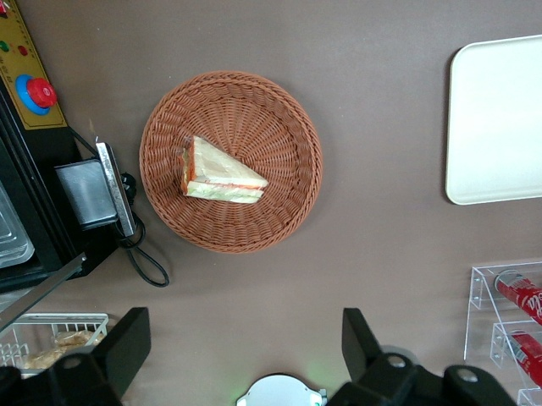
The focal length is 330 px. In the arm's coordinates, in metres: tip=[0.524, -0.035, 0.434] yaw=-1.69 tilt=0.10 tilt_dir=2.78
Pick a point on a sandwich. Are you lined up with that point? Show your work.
Sandwich: pixel (219, 172)
Where the gripper would land: (270, 173)
Gap right in the picture ≈ -0.072 m
Gap up in the picture ≈ 0.016 m
Picture right, in the arm's axes = (cos(yaw), sin(yaw)) = (cos(-1.69), sin(-1.69)) = (-0.119, -0.993)
Picture up, in the arm's axes = (-sin(yaw), cos(yaw)) = (0.993, -0.119)
Move = gap right · picture right + gap up · picture up = -0.072 · (-0.119, -0.993) + 0.016 · (0.993, -0.119) = (0.024, 0.070) m
Goal = tip + move = (0.524, -0.035) + (0.024, 0.070) = (0.548, 0.035) m
Distance to move = √(0.024² + 0.070²) = 0.074 m
Lined up (within 0.02 m)? 0.074 ≥ 0.02, so no
